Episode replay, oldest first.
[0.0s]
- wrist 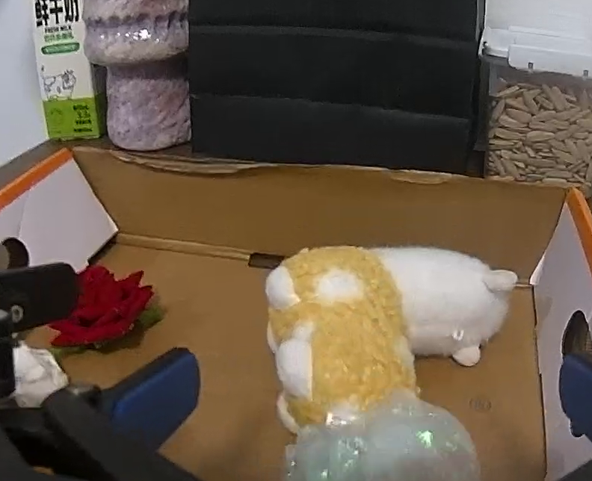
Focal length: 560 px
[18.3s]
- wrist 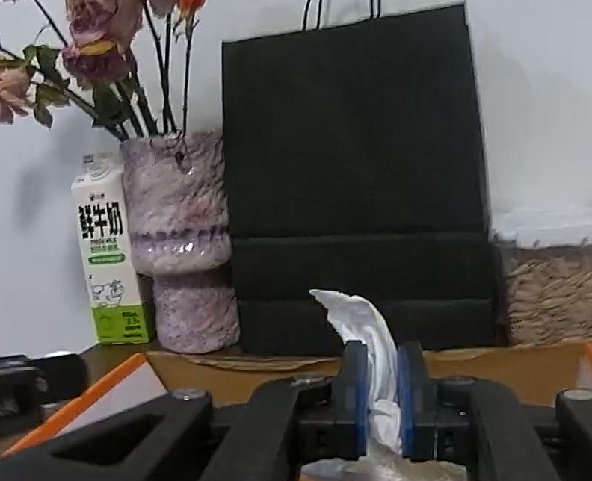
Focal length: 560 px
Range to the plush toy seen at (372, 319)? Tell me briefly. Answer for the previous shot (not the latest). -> Around 229 mm.
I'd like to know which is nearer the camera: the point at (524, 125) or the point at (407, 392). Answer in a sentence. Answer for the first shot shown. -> The nearer one is the point at (407, 392).
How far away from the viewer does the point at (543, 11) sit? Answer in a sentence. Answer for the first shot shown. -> I'd estimate 454 mm.
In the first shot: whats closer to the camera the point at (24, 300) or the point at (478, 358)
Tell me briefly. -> The point at (24, 300).
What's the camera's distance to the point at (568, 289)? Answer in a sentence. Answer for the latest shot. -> The point at (568, 289) sits about 457 mm away.
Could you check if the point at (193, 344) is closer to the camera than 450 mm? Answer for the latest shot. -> nope
